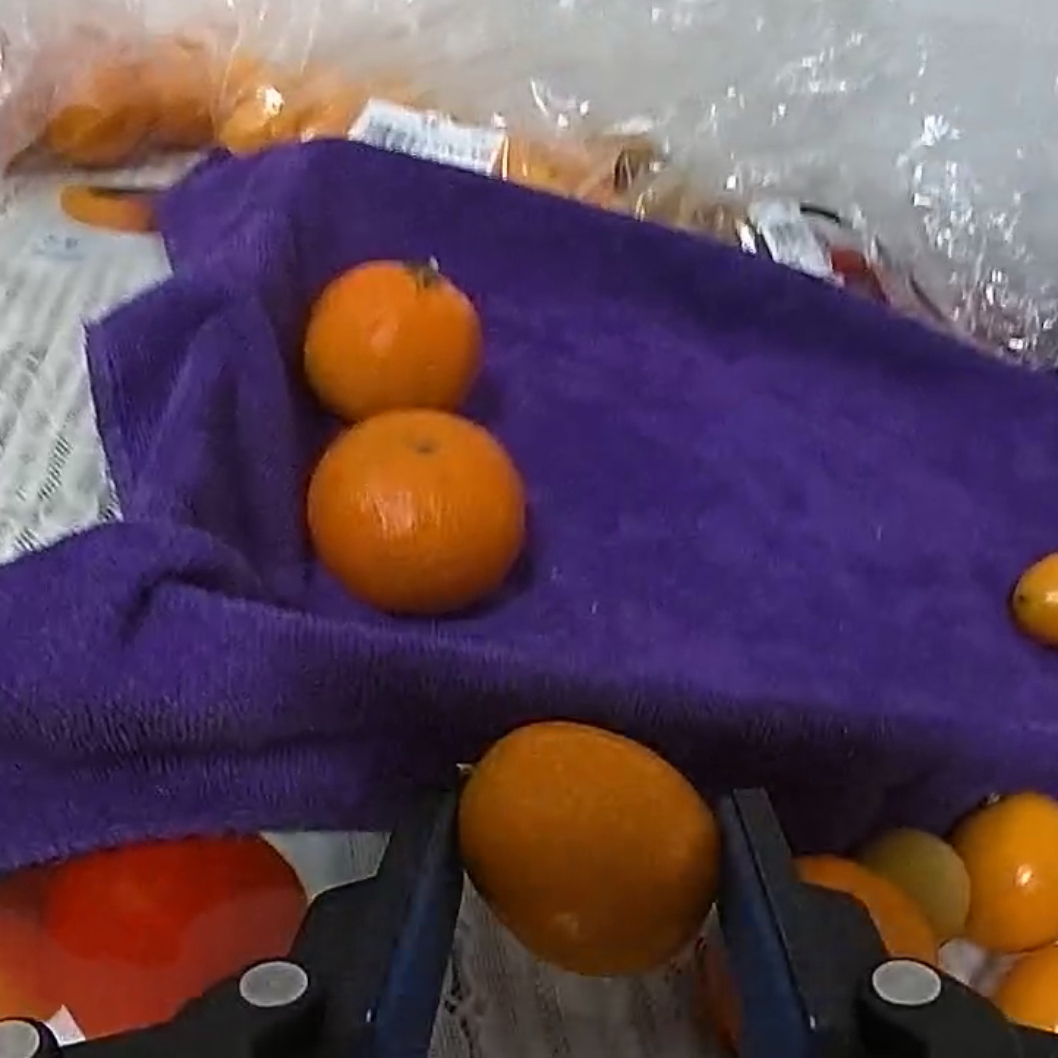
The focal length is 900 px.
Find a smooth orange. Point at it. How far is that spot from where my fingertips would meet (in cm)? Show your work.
Where the fingertips would meet: pixel (583, 818), depth ≈ 13.1 cm
Smooth orange: pixel (588, 846), depth ≈ 10.2 cm
Forward = object depth - fingertip depth = 10.2 - 13.1 = -2.9 cm
Right of the fingertips ≈ 0.1 cm
Down from the fingertips ≈ -0.4 cm
Distance = √(forward² + right² + down²) = √((-2.9)² + 0.1² + (-0.4)²) = 2.9 cm
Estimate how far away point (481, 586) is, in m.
0.169
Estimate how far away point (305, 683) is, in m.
0.120
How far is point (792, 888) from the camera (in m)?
0.092
